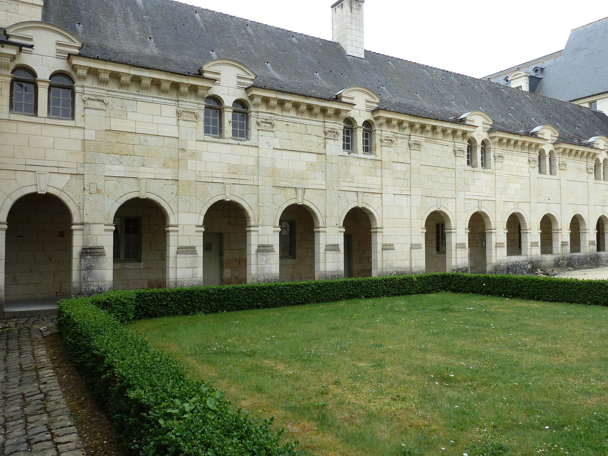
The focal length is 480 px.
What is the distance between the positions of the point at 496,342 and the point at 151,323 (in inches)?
290

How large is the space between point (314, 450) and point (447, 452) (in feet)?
4.01

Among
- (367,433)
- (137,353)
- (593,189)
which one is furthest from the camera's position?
(593,189)

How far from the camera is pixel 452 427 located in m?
4.83

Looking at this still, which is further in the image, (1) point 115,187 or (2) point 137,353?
(1) point 115,187

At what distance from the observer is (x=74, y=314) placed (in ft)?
27.0

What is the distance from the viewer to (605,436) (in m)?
4.53

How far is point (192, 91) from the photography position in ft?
46.1

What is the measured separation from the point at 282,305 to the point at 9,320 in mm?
6791

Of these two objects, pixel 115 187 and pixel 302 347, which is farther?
pixel 115 187

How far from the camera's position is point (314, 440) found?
4.61 m

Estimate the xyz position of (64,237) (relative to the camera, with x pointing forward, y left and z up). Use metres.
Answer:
(14.78, 7.35, -0.29)

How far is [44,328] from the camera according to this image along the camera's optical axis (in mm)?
10332

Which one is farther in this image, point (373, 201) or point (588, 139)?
point (588, 139)

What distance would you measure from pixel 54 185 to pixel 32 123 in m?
1.62

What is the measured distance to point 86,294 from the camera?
12452 mm

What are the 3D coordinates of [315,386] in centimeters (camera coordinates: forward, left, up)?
(617, -15, -205)

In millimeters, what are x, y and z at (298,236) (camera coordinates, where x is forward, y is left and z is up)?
(18791, 218, -351)

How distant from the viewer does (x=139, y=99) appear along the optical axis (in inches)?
526

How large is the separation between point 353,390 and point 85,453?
121 inches

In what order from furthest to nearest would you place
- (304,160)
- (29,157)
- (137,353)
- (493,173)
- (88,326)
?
(493,173), (304,160), (29,157), (88,326), (137,353)

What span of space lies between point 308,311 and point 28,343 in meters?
6.28

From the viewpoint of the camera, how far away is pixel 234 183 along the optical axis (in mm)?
14682
